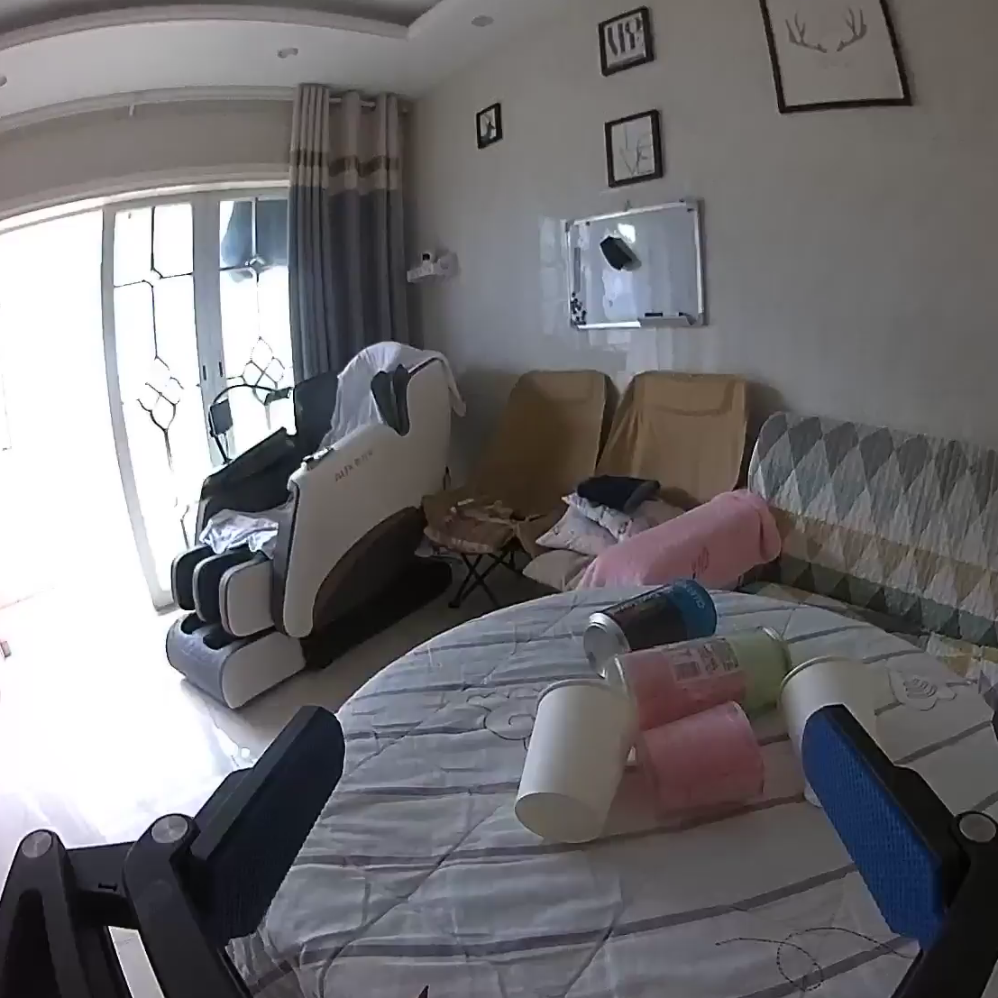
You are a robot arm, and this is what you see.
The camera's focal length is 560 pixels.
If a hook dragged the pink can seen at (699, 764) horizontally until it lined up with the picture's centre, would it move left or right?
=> Left
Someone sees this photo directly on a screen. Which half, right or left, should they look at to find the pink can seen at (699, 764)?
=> Right
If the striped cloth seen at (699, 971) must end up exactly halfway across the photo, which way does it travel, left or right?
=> Left
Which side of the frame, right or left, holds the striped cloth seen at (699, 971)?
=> Right
